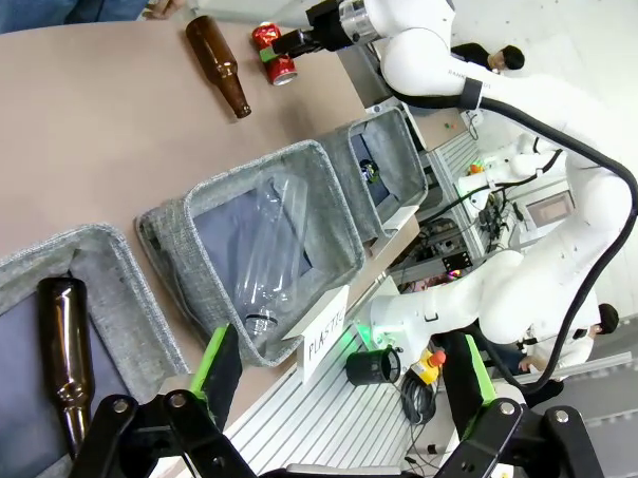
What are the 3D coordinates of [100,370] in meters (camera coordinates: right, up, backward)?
(-0.219, -0.129, -0.323)

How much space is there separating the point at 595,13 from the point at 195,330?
2.541m

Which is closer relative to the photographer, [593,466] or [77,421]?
[593,466]

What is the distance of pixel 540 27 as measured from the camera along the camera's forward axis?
177.7 centimetres

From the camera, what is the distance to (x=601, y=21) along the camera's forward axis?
152.7cm

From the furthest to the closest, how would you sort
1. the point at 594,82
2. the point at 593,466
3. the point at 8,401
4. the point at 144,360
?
the point at 594,82
the point at 144,360
the point at 8,401
the point at 593,466

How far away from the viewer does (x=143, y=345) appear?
0.349 meters

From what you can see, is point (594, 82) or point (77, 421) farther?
point (594, 82)

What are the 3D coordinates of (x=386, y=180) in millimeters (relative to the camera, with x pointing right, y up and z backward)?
(155, 135, -866)

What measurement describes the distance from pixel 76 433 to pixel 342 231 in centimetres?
47.0

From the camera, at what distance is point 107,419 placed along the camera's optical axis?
80 millimetres

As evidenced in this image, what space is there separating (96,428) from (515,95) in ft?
1.754

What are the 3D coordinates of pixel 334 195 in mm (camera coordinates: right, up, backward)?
(24, 68, -593)

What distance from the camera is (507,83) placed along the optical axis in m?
0.440

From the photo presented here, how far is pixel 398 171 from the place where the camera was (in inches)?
33.82

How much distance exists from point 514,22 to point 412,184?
182.4 centimetres

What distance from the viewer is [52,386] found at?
0.270m

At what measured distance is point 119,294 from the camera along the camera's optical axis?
33.5 centimetres

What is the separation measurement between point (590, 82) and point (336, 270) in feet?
7.124

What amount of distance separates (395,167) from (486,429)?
81.7 centimetres

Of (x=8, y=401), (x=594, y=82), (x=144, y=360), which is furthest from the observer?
(x=594, y=82)

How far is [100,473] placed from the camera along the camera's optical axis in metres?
0.063
